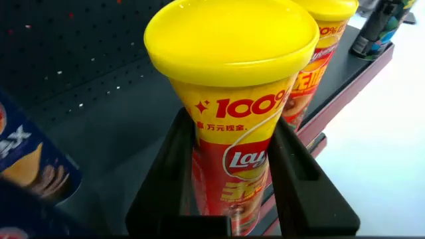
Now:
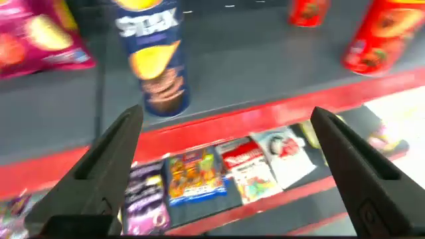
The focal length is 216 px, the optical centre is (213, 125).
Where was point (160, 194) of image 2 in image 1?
out of view
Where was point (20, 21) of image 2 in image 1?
out of view
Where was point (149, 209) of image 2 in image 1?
out of view
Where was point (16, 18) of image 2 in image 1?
out of view
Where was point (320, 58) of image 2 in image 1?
hidden
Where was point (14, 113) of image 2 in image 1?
out of view
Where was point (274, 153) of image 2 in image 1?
hidden
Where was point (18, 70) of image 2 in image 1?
out of view
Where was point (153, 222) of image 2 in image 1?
out of view
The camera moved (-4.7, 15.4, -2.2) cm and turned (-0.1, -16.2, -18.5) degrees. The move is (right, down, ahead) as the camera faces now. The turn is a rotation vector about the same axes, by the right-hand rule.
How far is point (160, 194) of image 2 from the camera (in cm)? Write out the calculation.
In image 1: out of view, so can't triangulate
Depth ~ 61.8 cm
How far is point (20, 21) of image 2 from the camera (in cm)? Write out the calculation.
In image 1: out of view, so can't triangulate
Depth ~ 30.2 cm
